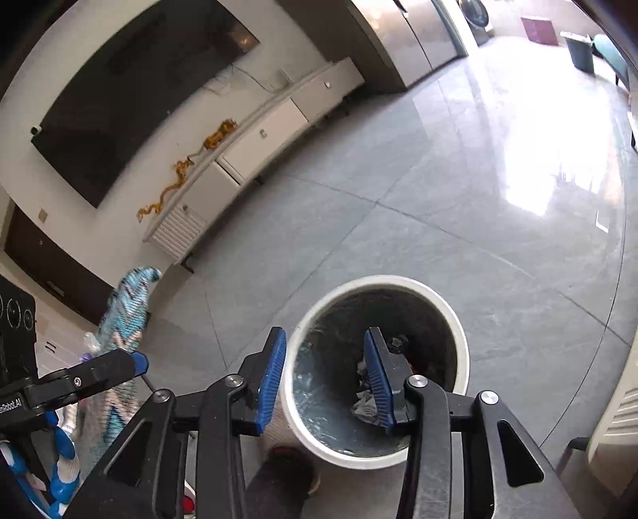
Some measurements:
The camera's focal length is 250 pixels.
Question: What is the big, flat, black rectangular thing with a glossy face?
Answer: A wall-mounted TV

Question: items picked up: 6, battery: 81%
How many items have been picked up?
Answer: 6 items have been picked up.

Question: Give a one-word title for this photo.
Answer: Indoors

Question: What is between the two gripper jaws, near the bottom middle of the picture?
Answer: A white bin with a dark liner

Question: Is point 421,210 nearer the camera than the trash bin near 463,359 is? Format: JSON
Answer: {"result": false}

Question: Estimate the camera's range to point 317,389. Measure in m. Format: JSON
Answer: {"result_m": 0.348}

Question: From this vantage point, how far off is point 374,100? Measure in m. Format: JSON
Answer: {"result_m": 1.441}

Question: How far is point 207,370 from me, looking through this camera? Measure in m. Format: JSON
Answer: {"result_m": 0.835}

